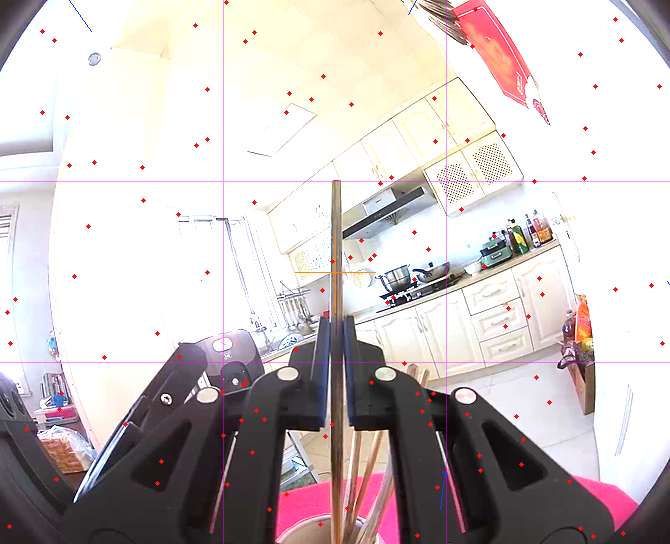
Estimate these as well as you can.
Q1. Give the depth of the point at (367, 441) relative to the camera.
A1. 1.42 m

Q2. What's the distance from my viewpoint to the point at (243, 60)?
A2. 1.05 m

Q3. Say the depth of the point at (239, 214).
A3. 2.91 m

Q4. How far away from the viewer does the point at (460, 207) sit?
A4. 1.90 m

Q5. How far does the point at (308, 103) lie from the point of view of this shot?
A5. 1.62 m

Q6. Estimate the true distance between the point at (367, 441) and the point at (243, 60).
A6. 2.47 m

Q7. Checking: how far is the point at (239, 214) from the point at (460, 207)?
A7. 2.39 m

